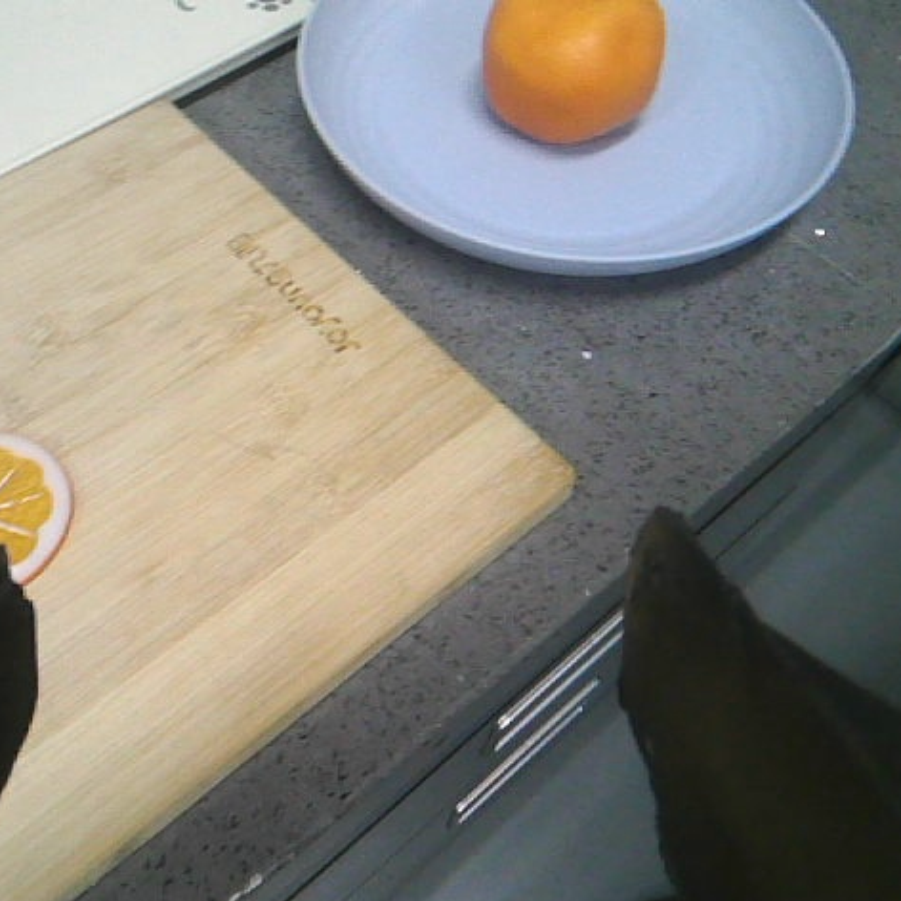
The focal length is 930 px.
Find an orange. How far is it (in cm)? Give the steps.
Pixel: (571, 65)
Opposite edges: (483, 71), (659, 71)
Size in the image = 659 - 483 = 176 px
Actual size ≈ 6.8 cm
Depth = focal length · actual size / size in the image = 930 · 6.8 / 176 = 35.9 cm
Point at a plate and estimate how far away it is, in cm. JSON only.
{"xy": [745, 125], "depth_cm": 40.1}
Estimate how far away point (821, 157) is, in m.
0.36
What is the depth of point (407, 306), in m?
0.36
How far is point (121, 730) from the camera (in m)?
0.26
